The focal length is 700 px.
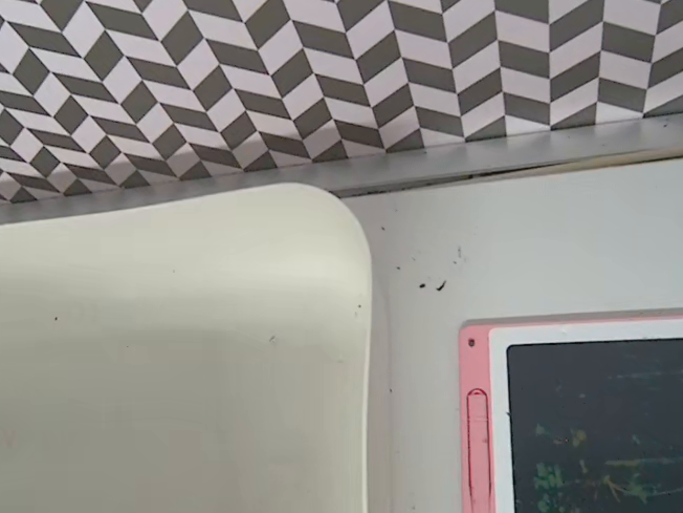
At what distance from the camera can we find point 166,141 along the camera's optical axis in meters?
0.432

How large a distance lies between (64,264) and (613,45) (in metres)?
0.317

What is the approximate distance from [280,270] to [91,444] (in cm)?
14.7

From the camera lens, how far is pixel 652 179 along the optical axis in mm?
409

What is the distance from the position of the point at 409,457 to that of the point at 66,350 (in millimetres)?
219

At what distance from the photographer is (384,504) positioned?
13.42 inches

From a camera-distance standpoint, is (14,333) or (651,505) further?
(14,333)

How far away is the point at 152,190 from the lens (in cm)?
47.5

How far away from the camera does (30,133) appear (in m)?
0.424

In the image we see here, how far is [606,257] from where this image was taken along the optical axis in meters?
0.396

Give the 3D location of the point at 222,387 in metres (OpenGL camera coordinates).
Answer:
(-0.070, -0.070, -0.401)

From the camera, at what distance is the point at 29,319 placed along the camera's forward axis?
43.4 centimetres

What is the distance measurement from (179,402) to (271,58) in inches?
7.44

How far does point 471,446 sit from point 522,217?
12.3 cm

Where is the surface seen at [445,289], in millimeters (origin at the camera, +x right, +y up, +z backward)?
(54, -16, -403)

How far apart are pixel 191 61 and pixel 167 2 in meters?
0.041

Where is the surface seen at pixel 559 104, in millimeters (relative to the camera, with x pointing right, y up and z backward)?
(116, 78, -408)

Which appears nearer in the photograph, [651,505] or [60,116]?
[651,505]

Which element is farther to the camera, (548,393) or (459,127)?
(459,127)

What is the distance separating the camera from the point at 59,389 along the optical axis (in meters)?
0.418

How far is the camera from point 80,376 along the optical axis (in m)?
0.419
